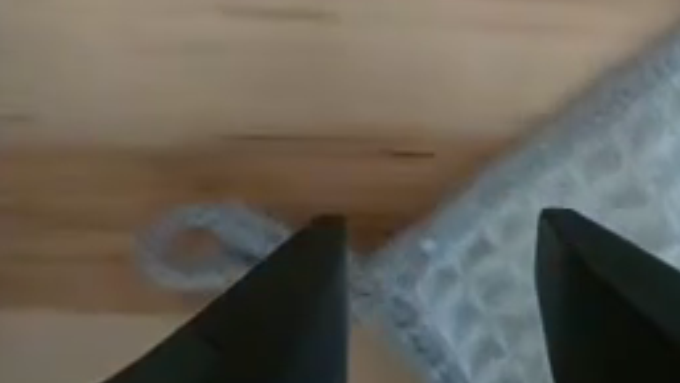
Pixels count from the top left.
### Which of the surface at <549, 220> and the surface at <408, 191> is the camera farther from?
surface at <408, 191>

### What's the depth of the surface at <623, 69> in this frame, in millimeters? No need to be exact. Leave out the unit.
123

### What's the spatial distance between the surface at <549, 220> and the surface at <623, 69>, in millimeters? No need to be exact. Leave out the unit.
32

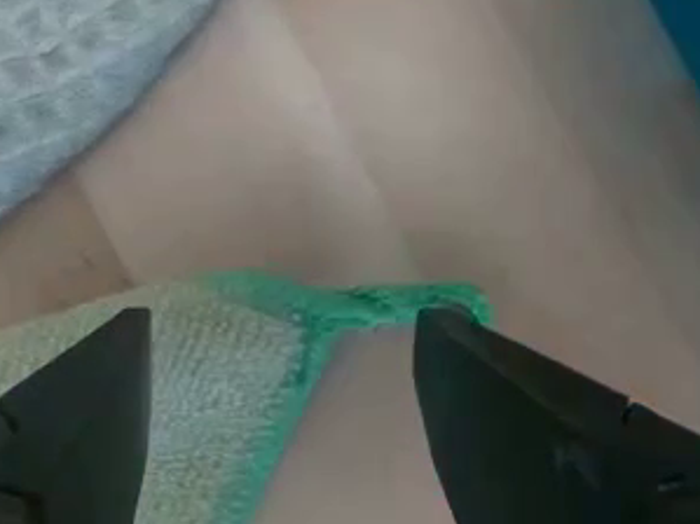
### Which of the surface at <455, 419> and the surface at <600, 361> is the camera farther from?
surface at <600, 361>

### What's the depth of the surface at <572, 29> in this frame, in millimeters? No need to be exact. Leave out the unit.
133

### What's the spatial distance between the surface at <326, 111> and the surface at <572, 29>, in millimeters? No need to be exact. Leave out the unit.
43

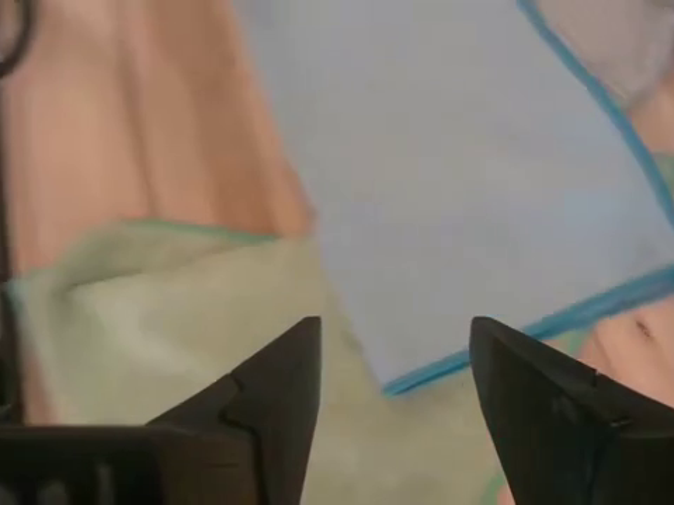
### Which of the surface at <472, 393> and the surface at <56, 100> is the camera farther from?
surface at <56, 100>

### What's the depth of the surface at <207, 347> in this frame, in millimeters? No need to be exact. Leave out the unit.
318

### What's the spatial distance between the surface at <49, 211> and the surface at <388, 37>, in millimeters? No need to be exact. Leave out the unit.
312

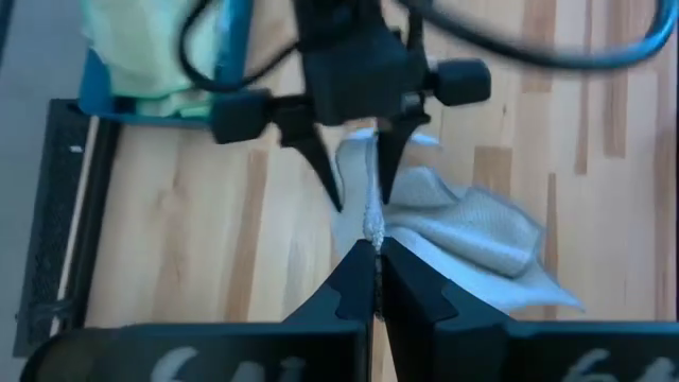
### Which of the surface at <594, 290> and the surface at <112, 156> is the camera farther from?
surface at <112, 156>

### What's the depth of the surface at <340, 69> in this frame, in millimeters? No need to be exact. Leave out the unit.
185

### What's the spatial distance between the surface at <594, 290> and the surface at <340, 69>, in millimeters? No need to be exact. Leave out the unit.
404

